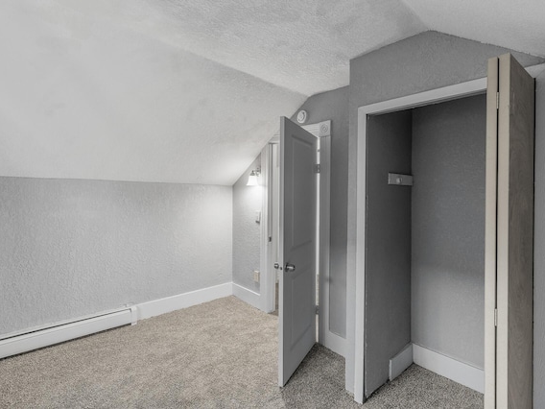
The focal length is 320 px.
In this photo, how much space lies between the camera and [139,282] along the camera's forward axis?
3332 mm

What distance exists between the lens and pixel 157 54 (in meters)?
2.12

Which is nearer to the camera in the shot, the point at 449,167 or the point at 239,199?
the point at 449,167

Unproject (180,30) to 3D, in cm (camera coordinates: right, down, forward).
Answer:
(-53, -102, 188)

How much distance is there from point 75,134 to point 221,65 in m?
1.23

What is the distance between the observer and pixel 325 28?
170 centimetres

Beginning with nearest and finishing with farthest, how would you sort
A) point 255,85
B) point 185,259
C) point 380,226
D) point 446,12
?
1. point 446,12
2. point 380,226
3. point 255,85
4. point 185,259

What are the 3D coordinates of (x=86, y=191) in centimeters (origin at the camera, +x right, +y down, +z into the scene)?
(-170, -12, 298)

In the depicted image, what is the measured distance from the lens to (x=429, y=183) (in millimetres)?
2328

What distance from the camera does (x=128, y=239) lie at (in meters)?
3.25

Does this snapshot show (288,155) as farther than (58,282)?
No

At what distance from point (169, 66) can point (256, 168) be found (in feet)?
5.32

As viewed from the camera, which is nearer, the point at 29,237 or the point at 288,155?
the point at 288,155

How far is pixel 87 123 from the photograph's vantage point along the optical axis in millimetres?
2424

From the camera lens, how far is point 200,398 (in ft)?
6.75

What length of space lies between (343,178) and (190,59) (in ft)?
4.73

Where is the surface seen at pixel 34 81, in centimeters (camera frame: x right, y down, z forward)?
(-147, -76, 202)

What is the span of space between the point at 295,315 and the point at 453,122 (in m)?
1.79

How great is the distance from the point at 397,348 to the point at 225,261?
2299 millimetres

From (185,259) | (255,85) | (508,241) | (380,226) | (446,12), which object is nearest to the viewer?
(508,241)

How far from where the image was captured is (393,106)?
1.86m

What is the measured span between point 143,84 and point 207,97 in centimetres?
51

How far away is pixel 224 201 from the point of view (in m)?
3.98
